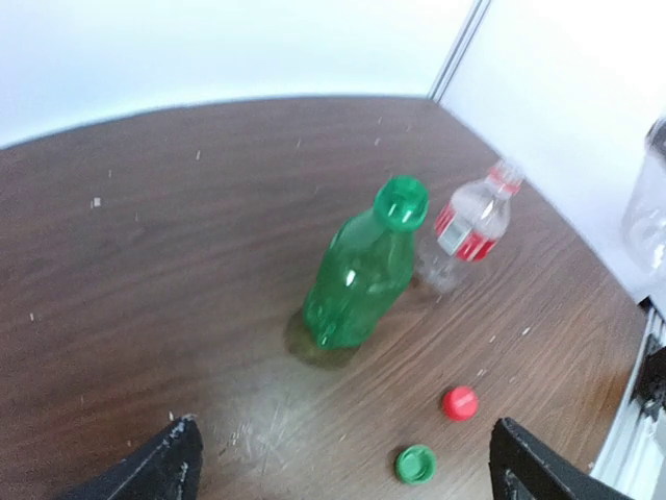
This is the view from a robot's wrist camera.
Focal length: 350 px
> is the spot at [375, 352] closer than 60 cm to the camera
yes
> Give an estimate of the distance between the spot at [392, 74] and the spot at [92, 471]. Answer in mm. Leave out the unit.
810
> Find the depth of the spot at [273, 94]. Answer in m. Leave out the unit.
0.553
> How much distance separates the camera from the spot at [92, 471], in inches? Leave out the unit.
6.7
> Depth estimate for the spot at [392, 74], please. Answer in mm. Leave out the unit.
689
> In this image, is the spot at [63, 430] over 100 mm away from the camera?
yes
